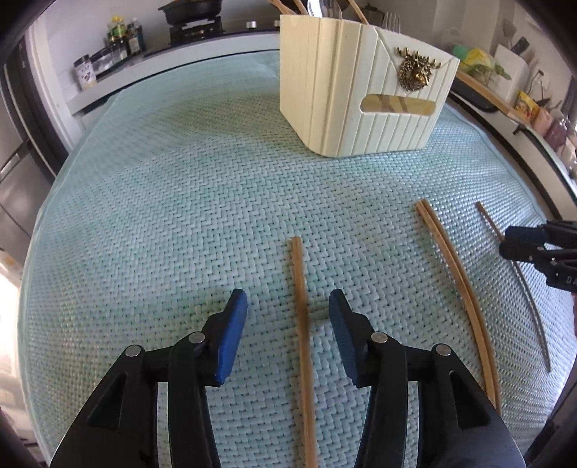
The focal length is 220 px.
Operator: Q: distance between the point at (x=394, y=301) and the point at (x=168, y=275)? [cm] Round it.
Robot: ~15 cm
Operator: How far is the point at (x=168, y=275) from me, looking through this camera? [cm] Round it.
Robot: ~13 cm
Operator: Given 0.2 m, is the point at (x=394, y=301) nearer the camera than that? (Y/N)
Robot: Y
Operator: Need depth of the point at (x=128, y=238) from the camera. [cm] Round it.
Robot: ~14 cm
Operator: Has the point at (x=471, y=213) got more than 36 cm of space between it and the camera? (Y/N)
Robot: N
